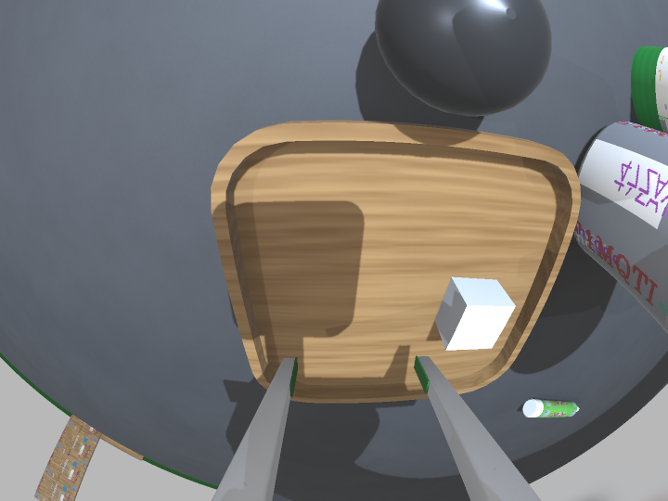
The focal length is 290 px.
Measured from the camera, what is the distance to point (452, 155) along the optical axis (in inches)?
3.24

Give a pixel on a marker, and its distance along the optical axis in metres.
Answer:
[548,408], 0.160 metres

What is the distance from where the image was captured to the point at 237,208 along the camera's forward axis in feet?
0.301

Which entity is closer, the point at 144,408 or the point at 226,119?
the point at 226,119

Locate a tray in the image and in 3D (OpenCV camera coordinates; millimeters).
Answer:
(384, 248), at (18, -1, 99)

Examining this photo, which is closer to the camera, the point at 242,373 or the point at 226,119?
the point at 226,119

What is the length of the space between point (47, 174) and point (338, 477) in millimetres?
350

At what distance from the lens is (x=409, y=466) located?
0.226m

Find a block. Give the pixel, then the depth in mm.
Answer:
[473,314], 92 mm

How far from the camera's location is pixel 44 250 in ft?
0.341

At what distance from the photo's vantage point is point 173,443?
21.5 cm

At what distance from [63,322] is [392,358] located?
218 millimetres

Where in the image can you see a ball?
(466, 51)

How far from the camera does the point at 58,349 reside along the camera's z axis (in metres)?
0.151

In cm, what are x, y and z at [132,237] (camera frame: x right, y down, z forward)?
(-8.5, -0.6, 10.0)

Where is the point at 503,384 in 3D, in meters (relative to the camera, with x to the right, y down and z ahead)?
(0.113, 0.089, 0.153)

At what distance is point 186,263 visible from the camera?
0.349ft

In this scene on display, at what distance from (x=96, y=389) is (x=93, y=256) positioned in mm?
174

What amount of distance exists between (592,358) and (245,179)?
267mm

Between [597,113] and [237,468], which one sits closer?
[237,468]

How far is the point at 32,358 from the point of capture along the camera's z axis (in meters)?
0.172
